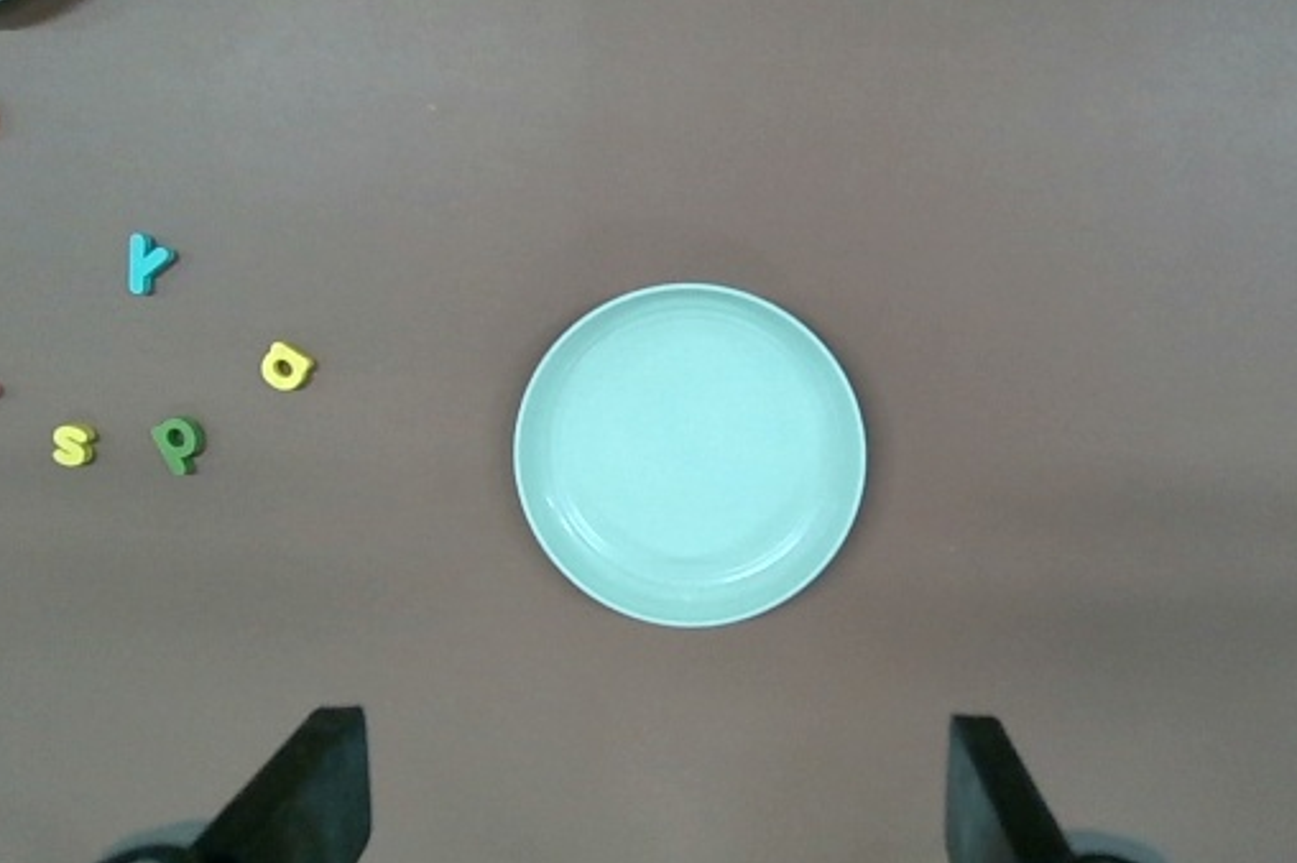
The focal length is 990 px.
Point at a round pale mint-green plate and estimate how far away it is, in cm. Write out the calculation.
Pixel: (688, 430)
Edges: (566, 331), (814, 579)
Apparent span = sqrt((814 - 566)^2 + (579 - 331)^2) = 351 px
True span ≈ 19.9 cm
Depth = focal length * true span / apparent span = 990 * 19.9 / 351 = 56.1 cm
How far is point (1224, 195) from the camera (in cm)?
55.0
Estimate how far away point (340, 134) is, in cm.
55.8
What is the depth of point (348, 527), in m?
0.595
